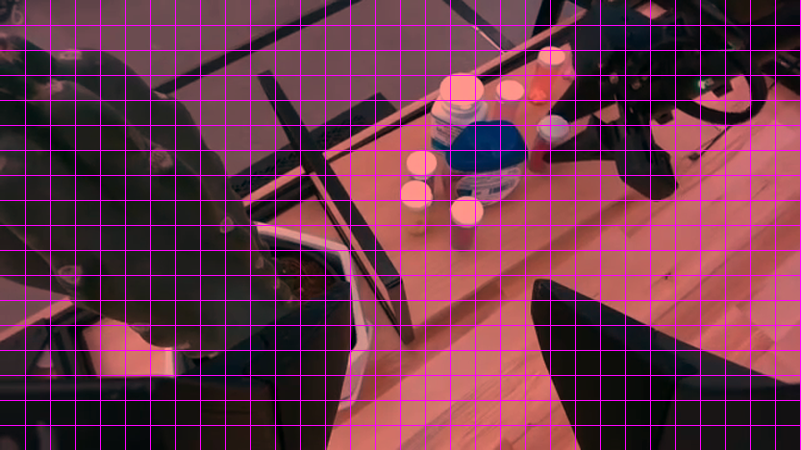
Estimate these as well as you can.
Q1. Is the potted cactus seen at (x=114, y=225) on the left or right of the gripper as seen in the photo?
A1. Left

